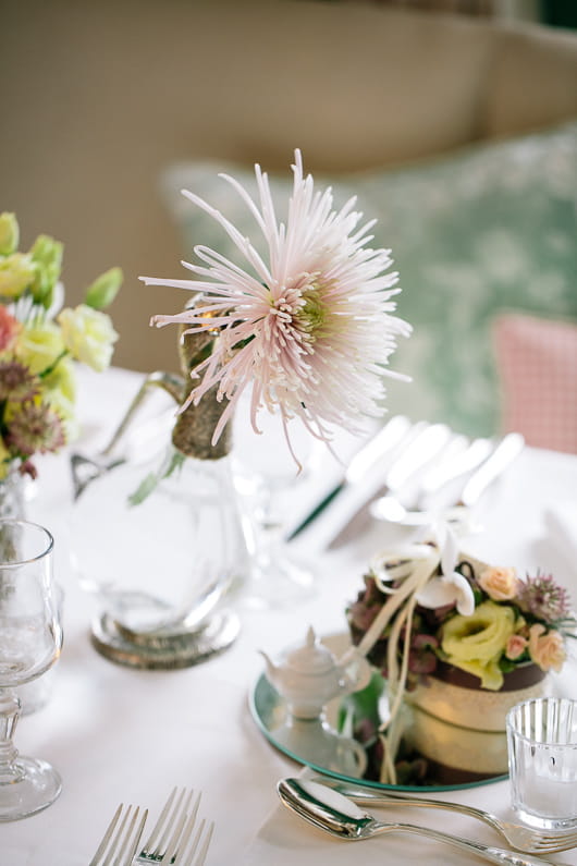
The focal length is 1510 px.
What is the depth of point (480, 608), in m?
0.995
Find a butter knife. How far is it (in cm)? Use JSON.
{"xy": [396, 475], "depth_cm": 136.9}
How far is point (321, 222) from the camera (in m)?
0.916
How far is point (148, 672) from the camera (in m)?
1.092
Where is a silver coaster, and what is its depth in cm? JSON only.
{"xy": [164, 644], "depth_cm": 110.3}
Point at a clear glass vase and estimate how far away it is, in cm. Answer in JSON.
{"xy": [166, 544], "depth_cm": 106.4}
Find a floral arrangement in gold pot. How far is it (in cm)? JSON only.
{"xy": [451, 655], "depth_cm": 99.1}
